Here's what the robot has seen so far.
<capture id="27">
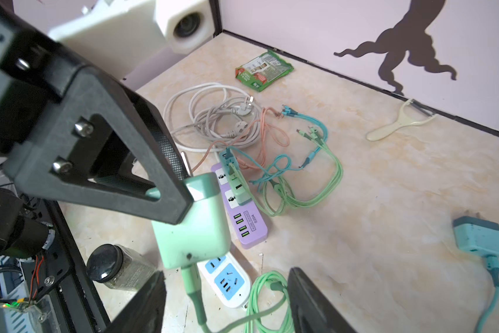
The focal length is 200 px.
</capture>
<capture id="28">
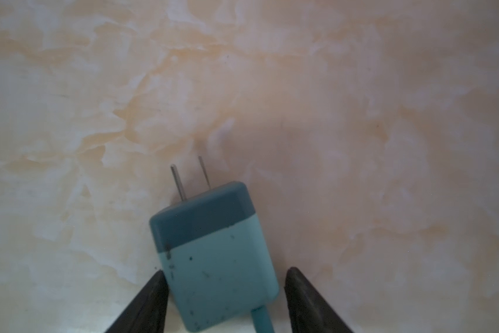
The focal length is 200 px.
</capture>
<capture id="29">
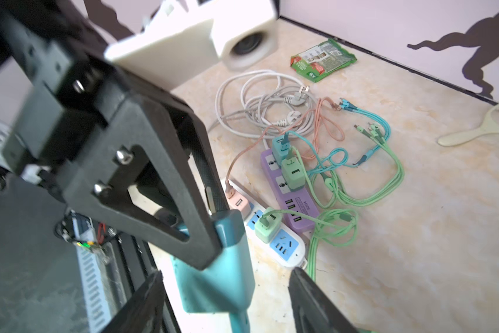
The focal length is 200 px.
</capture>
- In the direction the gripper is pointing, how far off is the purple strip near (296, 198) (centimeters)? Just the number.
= 22.2
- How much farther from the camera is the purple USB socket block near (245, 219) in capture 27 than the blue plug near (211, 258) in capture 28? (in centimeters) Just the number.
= 26.0
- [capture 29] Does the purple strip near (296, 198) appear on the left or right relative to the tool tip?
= right
